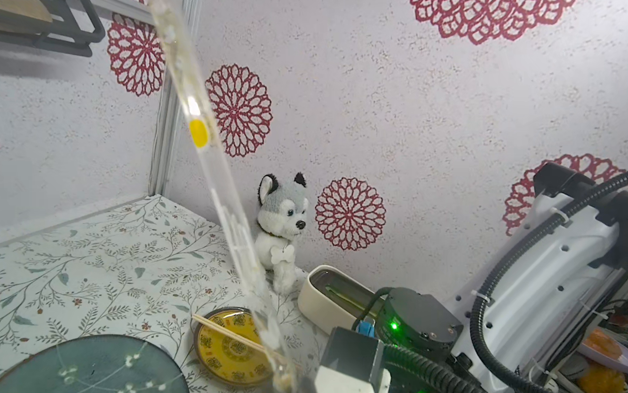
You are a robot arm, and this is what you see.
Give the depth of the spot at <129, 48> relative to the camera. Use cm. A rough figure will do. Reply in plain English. Looks like 66 cm.
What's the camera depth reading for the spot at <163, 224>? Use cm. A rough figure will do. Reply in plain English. The depth is 76 cm.
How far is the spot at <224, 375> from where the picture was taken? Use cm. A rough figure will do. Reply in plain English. I'd say 45 cm.
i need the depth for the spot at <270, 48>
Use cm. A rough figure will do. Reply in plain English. 74 cm or so.
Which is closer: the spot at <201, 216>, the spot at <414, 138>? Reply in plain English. It looks like the spot at <414, 138> is nearer.
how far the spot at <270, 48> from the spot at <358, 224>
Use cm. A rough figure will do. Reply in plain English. Roughly 43 cm in a straight line.
